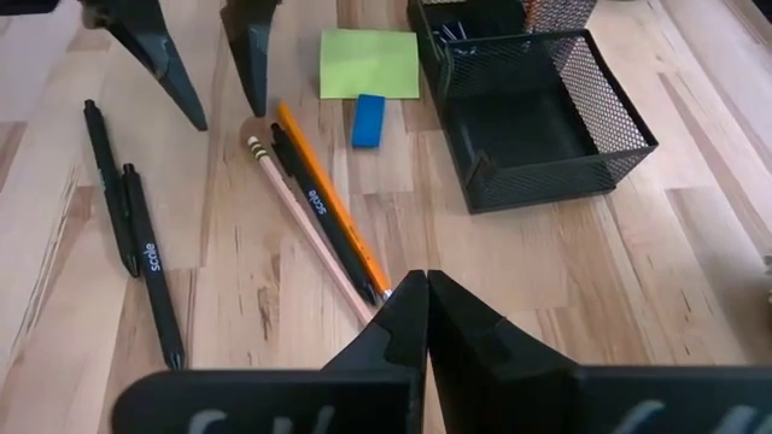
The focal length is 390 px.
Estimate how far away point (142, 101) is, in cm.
28.5
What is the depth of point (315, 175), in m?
0.259
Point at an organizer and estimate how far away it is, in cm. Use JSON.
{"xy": [548, 133], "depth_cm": 29.1}
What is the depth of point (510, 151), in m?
0.282
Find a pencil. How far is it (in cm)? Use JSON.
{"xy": [357, 305], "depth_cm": 22.6}
